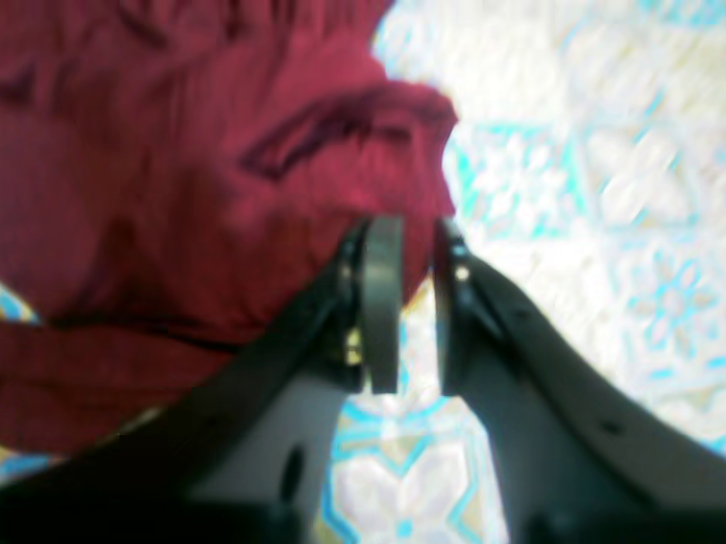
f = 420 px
**What's the camera depth reading for the bunched t-shirt at (154,188)?**
21 centimetres

**Tell me how far into the scene the surface at (308,174) sits, measured from the camera.**
22 centimetres

**Identify the one closer to the camera: the surface at (470,99) or the surface at (132,126).**
the surface at (132,126)

**Give me the range from the camera to the surface at (66,158).**
22 centimetres

**Of the surface at (442,62) and the surface at (243,194), which is a longer way from the camera?**
the surface at (442,62)

**i need the depth for the surface at (148,184)**
21 centimetres

